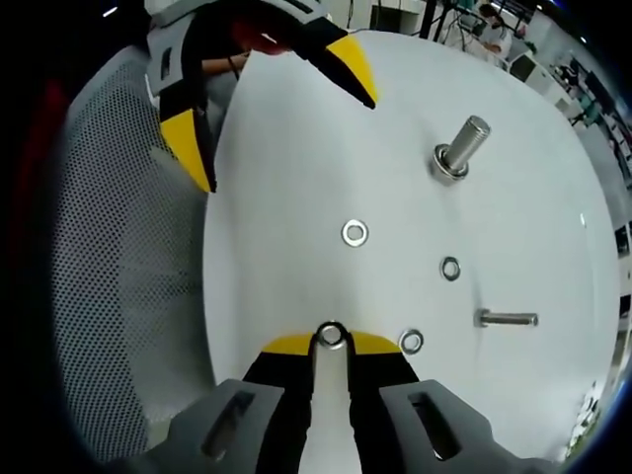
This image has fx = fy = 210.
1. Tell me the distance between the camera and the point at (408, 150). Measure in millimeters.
166 mm
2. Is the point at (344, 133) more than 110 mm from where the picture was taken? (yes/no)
yes
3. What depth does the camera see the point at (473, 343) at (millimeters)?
122 mm
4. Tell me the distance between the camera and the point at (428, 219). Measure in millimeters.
149 mm
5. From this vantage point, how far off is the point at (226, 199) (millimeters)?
160 mm
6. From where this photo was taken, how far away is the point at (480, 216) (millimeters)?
149 mm
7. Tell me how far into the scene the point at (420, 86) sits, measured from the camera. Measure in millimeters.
196 mm
